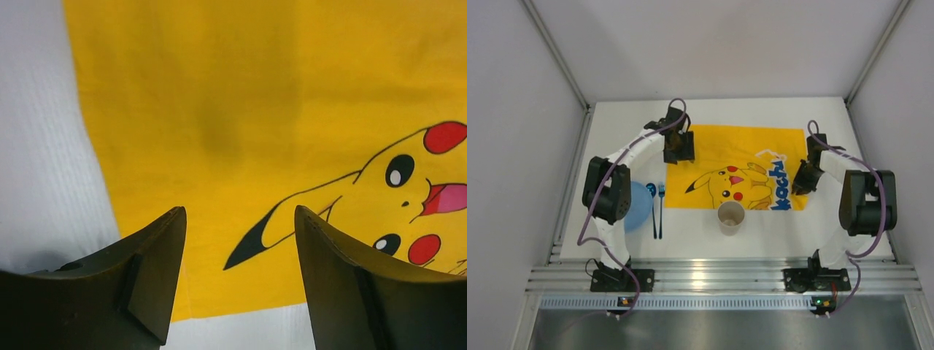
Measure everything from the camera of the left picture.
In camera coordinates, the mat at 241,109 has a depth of 0.181 meters.
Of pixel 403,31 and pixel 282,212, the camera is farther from pixel 282,212.
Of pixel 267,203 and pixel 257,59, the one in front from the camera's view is pixel 257,59.
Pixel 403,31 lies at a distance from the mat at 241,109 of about 0.113 meters.
